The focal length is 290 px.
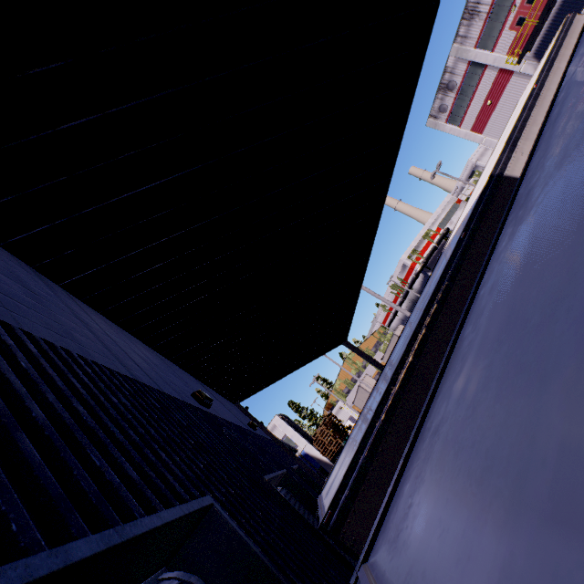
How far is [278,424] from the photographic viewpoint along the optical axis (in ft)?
118

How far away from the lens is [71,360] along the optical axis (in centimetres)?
205

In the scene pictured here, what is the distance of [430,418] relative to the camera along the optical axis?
5.09ft

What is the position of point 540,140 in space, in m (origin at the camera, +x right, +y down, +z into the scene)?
(2.25, -1.38, 2.65)

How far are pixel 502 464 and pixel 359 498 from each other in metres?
3.27

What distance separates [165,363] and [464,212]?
8446 mm

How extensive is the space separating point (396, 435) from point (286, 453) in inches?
416

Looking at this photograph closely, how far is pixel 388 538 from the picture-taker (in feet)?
4.10

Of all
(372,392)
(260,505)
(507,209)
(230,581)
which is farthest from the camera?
(372,392)

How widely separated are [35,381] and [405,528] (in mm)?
1770

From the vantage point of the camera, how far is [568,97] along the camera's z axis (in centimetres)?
241

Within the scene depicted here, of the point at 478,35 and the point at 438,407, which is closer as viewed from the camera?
the point at 438,407

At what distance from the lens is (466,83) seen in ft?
111

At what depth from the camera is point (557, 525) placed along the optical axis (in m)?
0.52

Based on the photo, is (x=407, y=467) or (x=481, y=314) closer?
(x=407, y=467)

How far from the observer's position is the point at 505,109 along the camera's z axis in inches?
1305

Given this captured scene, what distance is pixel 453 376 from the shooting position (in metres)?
1.53

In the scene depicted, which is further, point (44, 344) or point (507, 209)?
point (507, 209)

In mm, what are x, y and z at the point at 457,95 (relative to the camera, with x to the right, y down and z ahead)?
(19887, -23612, 35062)

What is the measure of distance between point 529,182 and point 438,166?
126ft

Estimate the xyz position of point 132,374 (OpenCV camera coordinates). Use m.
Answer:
(-1.71, 0.88, 3.13)

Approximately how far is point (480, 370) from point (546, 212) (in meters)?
0.91

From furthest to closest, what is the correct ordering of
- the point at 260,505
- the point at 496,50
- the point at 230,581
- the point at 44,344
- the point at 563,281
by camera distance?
the point at 496,50
the point at 260,505
the point at 44,344
the point at 230,581
the point at 563,281
